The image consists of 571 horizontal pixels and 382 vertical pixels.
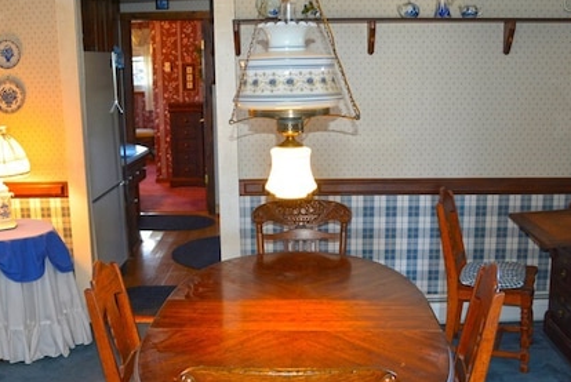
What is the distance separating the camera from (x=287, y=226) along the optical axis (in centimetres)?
364

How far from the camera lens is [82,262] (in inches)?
170

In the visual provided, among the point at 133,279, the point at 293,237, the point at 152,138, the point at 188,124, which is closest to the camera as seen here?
the point at 293,237

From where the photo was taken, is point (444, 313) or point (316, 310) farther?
point (444, 313)

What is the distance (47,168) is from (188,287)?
6.04 ft

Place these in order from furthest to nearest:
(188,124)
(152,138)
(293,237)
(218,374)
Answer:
(152,138) → (188,124) → (293,237) → (218,374)

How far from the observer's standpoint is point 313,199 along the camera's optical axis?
12.5 ft

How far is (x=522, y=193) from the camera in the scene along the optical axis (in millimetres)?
4261

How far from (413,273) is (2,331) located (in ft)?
7.96

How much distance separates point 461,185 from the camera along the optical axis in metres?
4.23

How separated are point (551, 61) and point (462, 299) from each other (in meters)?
1.49

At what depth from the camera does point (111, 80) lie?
16.7ft

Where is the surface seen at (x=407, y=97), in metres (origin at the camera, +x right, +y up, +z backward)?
(0.70, 0.54, -4.14)

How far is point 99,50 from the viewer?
4.90m

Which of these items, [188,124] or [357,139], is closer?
[357,139]

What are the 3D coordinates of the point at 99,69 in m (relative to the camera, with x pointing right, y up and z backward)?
(-1.28, 0.84, -4.79)

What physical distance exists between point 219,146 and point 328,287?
5.10 ft

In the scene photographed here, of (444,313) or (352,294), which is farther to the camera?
(444,313)

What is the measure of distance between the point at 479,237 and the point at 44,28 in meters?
2.88

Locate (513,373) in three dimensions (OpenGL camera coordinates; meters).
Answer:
(1.18, -0.94, -3.71)

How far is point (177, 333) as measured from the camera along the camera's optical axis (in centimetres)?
238

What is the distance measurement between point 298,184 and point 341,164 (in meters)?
2.18

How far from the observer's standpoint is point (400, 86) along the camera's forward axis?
412cm
